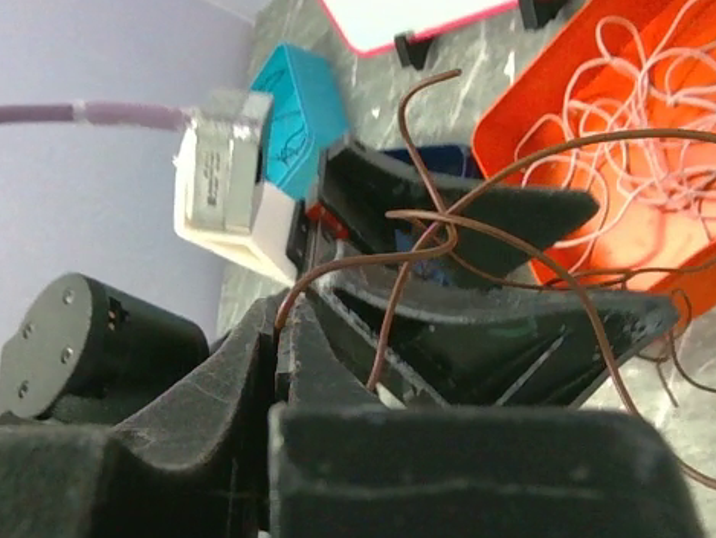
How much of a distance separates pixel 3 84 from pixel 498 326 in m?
0.788

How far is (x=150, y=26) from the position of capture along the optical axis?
0.920 metres

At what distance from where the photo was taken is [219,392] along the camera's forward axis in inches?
3.59

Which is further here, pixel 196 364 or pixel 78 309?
pixel 196 364

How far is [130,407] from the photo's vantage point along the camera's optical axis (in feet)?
0.782

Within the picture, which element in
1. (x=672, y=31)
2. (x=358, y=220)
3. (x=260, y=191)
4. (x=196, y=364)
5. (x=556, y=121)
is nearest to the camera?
(x=260, y=191)

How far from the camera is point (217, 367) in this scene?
3.99 inches

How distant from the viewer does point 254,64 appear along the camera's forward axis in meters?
0.967

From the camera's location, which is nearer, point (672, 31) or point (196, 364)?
point (196, 364)

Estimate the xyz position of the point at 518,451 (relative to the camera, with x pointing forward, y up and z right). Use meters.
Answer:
(0.034, -0.009, 0.008)

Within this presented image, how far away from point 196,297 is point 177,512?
88.9 centimetres

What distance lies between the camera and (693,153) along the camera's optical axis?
41.1 cm

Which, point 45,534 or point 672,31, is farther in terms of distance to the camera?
point 672,31

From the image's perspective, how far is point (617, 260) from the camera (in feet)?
1.452

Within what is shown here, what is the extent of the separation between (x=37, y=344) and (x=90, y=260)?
62.7cm

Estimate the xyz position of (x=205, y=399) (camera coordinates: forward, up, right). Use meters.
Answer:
(0.089, -0.017, -0.021)

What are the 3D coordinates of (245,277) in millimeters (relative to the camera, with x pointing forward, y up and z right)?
(863, -11, -150)

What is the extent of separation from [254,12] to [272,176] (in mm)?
322

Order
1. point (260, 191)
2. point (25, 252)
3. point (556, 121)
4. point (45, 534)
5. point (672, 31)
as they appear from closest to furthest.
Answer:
point (45, 534)
point (260, 191)
point (672, 31)
point (556, 121)
point (25, 252)

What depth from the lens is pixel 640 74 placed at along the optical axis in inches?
17.33

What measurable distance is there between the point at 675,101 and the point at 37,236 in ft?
2.309

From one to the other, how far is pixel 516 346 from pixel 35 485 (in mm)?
212

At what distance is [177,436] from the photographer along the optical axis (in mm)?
75
